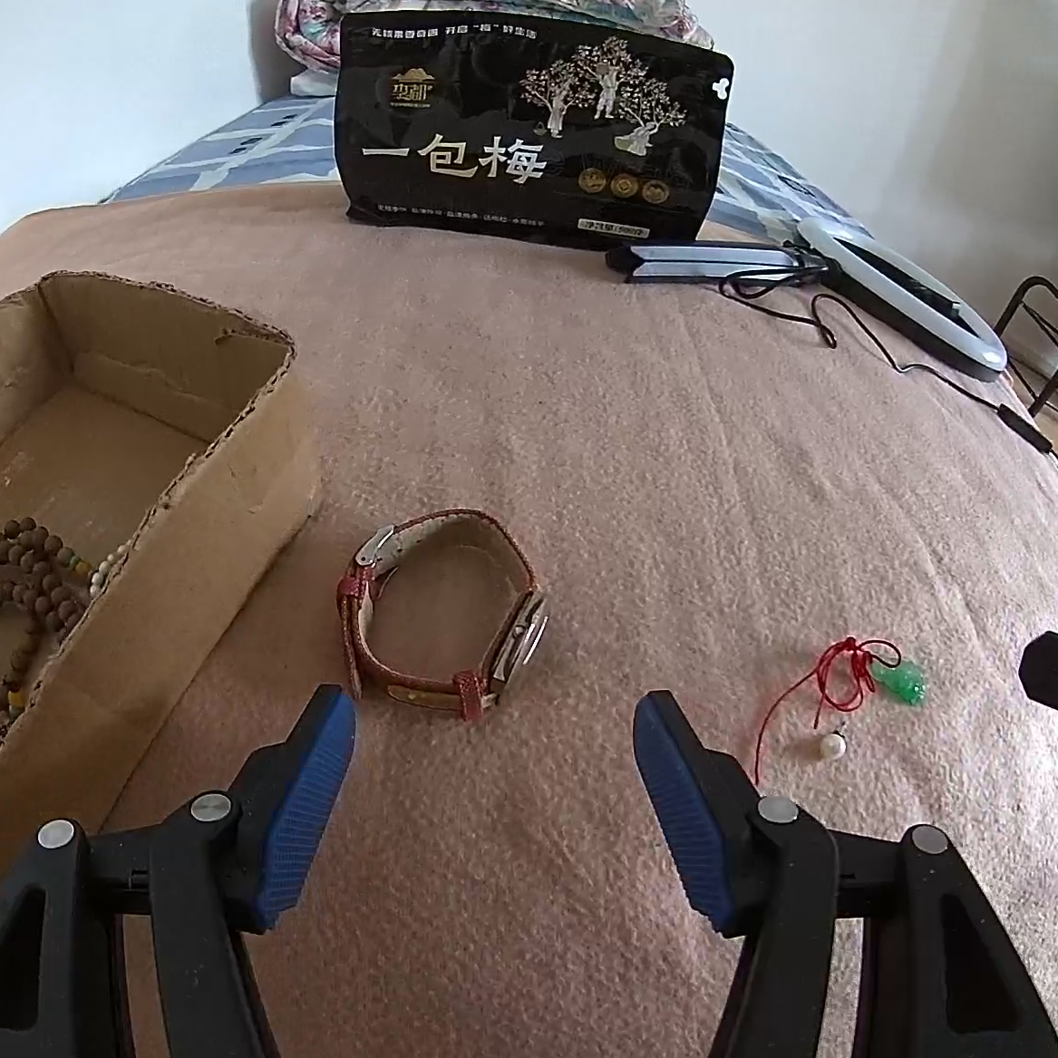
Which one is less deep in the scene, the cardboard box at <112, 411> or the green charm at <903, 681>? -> The green charm
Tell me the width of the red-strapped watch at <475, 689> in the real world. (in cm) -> 5.6 cm
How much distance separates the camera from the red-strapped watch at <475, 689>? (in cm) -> 13.4 cm
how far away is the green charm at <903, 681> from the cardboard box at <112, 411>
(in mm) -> 329 mm
